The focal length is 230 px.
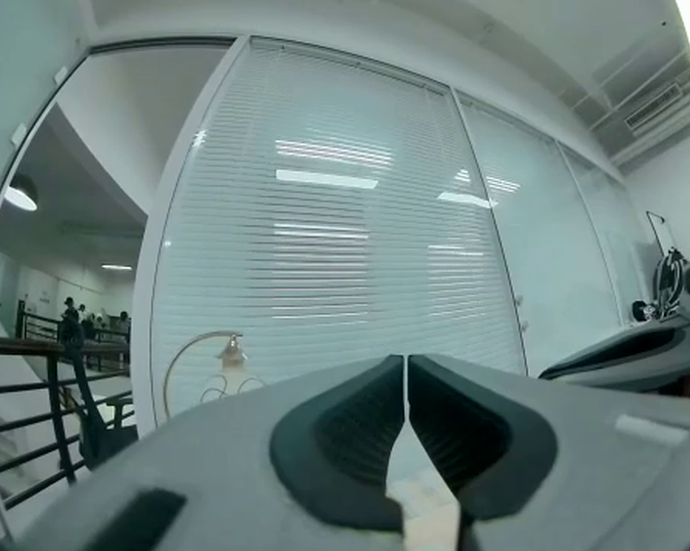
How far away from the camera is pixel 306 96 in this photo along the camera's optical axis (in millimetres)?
759

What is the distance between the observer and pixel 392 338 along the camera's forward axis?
62.0 cm

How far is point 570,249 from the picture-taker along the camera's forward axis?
0.865 meters

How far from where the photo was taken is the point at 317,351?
0.579m

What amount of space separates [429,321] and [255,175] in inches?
26.12

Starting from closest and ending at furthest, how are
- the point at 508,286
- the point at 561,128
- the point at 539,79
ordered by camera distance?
the point at 508,286
the point at 561,128
the point at 539,79

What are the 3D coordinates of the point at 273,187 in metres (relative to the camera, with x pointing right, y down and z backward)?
(-0.211, -0.246, -0.652)

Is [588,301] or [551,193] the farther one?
[551,193]

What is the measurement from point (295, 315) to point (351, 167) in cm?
48.8

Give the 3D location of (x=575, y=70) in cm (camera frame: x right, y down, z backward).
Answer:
(227.3, -212.9, -107.9)

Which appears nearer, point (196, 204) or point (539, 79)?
point (196, 204)

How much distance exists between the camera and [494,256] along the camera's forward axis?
2.474 ft

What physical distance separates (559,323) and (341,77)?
4.761ft

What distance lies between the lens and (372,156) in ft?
2.468

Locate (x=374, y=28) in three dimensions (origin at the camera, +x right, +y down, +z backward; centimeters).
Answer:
(8.0, -146.8, -94.9)

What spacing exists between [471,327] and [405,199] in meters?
0.478

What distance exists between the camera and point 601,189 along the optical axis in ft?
4.060

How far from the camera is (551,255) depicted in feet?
2.669

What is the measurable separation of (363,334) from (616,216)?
258.6 centimetres

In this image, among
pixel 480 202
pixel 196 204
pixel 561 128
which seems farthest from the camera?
pixel 561 128

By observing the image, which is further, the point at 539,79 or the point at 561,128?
the point at 539,79

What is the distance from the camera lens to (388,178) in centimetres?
74.1

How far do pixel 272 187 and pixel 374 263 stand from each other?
36.5cm
